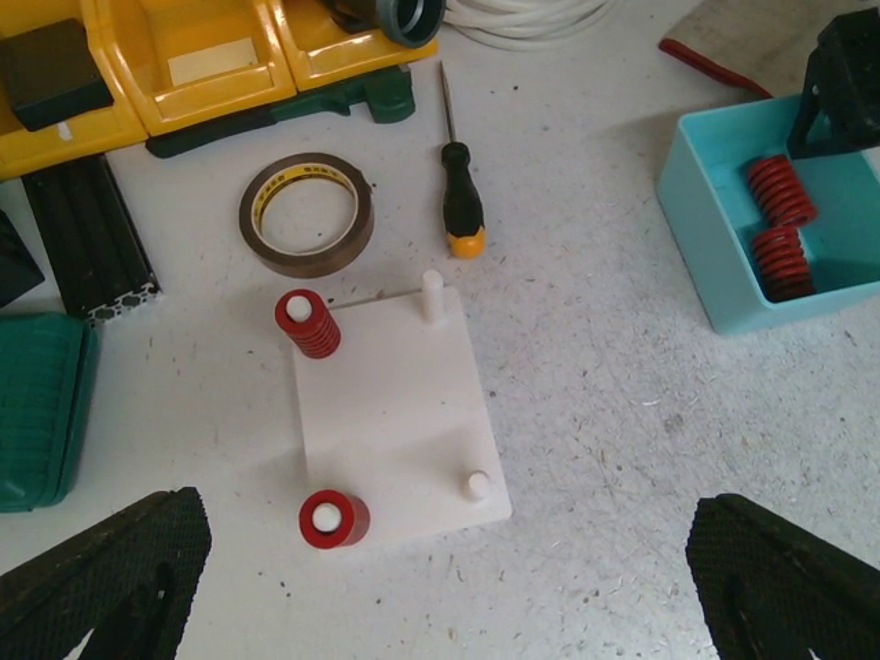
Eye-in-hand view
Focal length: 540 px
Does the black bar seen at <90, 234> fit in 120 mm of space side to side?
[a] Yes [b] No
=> a
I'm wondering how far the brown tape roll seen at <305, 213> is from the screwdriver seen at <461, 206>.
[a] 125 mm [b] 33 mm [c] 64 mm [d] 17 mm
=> a
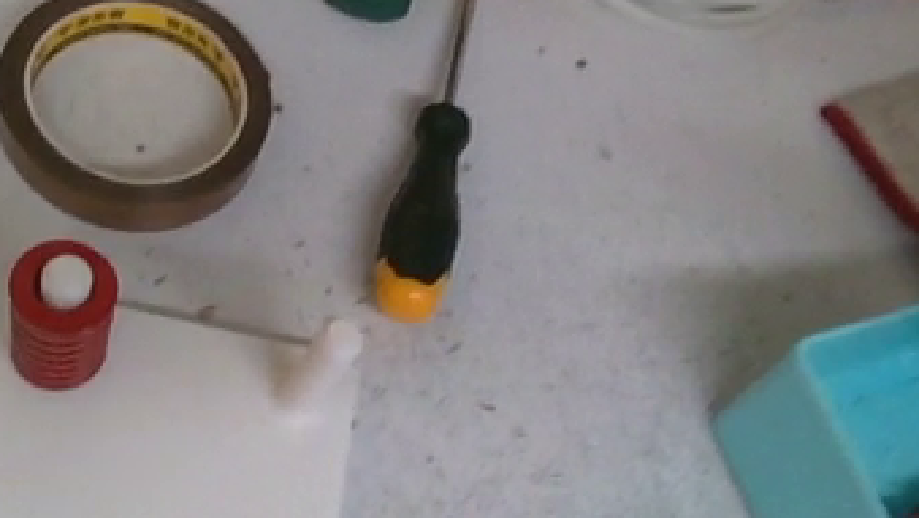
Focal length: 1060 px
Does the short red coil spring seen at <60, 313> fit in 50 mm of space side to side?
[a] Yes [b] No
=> a
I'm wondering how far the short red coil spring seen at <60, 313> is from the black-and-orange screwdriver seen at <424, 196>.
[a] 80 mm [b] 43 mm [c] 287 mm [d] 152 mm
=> d
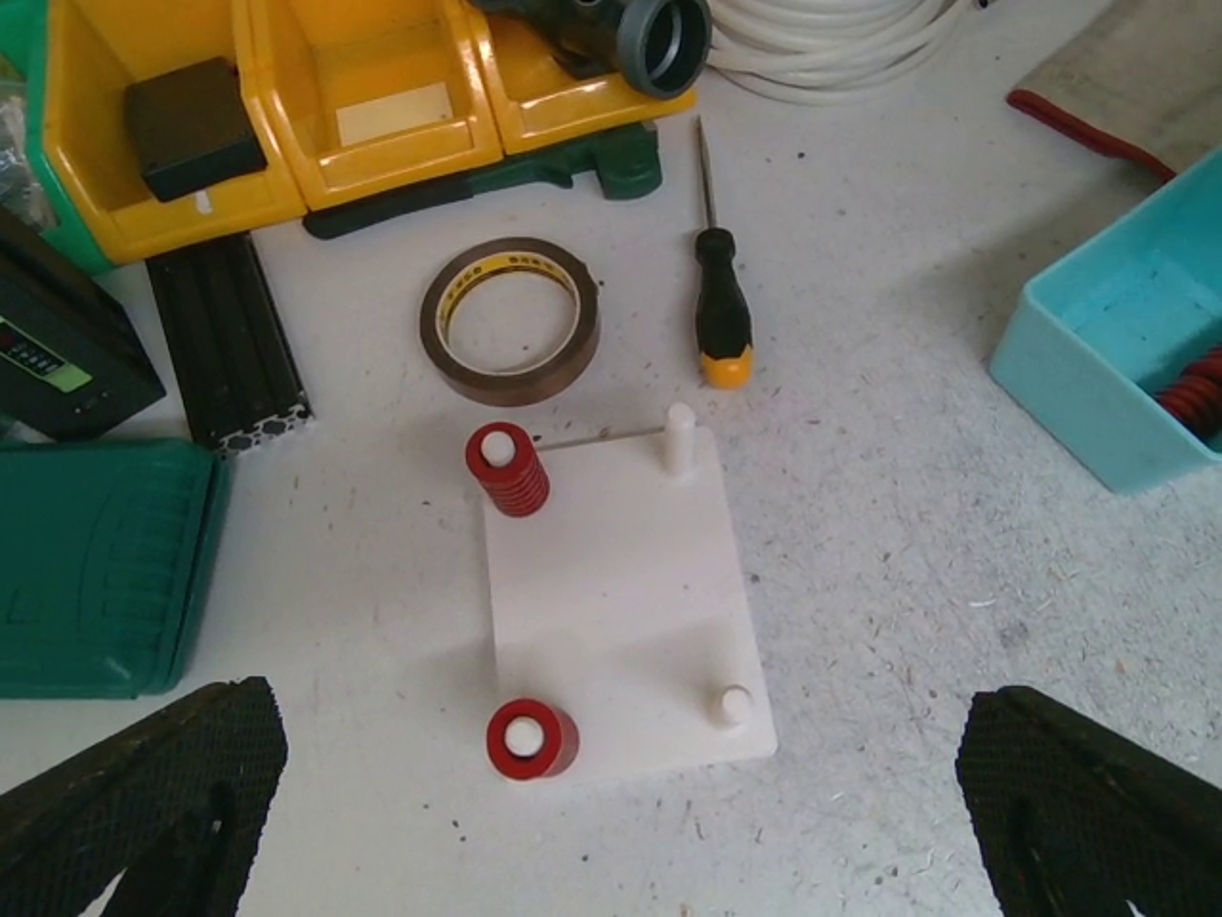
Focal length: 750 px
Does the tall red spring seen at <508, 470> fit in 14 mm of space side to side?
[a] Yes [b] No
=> b
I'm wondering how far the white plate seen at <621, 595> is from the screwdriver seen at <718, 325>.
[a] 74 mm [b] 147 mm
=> b
